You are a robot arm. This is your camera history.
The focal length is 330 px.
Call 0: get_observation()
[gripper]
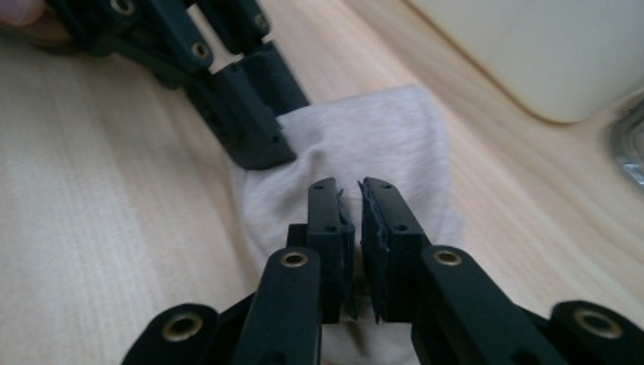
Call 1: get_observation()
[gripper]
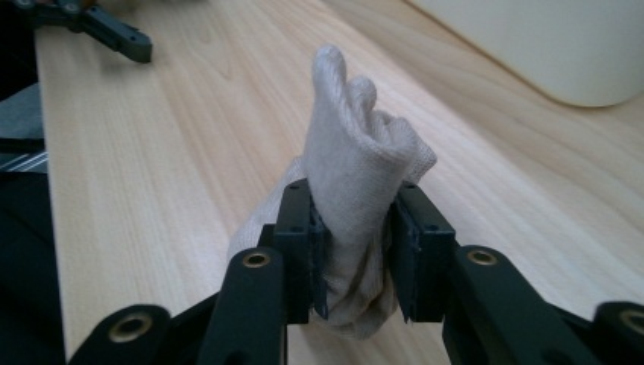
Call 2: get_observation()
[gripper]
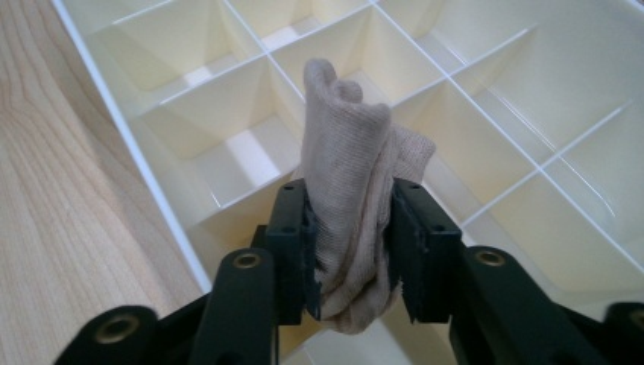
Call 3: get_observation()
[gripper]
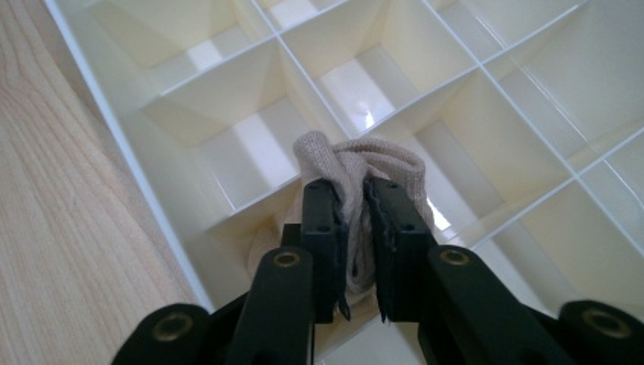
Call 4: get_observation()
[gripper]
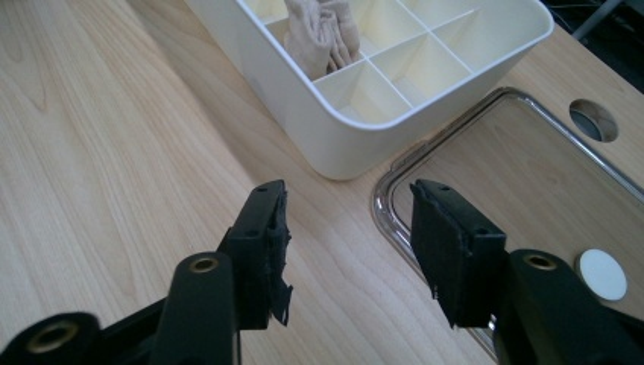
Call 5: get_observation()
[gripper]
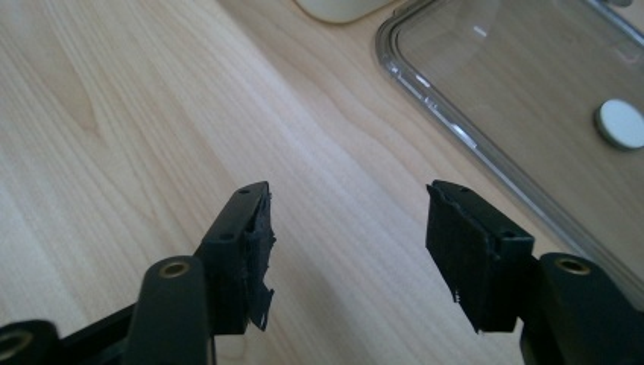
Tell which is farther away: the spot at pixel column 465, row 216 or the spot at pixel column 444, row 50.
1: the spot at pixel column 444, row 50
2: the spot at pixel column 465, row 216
1
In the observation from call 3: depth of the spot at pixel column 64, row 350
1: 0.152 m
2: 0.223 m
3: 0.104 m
1
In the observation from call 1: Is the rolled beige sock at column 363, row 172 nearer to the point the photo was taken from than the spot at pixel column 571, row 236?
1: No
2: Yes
2
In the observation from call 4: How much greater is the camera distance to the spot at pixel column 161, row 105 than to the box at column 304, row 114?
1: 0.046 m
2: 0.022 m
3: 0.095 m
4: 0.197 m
1
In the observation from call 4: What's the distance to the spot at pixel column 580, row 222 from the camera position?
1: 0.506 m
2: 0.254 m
2
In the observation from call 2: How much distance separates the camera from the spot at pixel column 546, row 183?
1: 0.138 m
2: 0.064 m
1
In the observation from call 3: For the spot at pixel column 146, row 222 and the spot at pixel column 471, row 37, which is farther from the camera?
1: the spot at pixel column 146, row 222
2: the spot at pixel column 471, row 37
2
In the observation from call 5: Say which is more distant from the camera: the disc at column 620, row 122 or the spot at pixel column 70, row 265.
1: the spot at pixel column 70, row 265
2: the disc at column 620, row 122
2
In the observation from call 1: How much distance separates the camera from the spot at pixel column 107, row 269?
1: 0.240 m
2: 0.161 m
2
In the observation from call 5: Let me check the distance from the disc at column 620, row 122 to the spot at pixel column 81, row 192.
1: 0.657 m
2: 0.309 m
2
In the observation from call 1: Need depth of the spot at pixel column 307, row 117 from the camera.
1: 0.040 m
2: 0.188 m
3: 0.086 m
2
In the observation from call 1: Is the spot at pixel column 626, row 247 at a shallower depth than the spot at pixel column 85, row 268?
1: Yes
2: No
1
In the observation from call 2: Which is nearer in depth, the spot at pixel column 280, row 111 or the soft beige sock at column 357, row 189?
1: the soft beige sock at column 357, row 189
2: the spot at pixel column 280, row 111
1
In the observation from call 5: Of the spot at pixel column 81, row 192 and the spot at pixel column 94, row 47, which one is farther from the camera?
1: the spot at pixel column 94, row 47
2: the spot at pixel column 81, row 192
1
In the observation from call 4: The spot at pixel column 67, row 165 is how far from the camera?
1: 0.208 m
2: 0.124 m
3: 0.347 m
1
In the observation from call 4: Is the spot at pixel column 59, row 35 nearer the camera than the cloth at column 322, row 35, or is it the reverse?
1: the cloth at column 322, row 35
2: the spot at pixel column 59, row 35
1
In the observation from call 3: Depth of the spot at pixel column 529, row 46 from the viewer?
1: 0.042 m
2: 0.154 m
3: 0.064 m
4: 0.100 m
2
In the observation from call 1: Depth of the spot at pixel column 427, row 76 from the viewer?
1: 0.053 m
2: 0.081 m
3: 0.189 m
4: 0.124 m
3
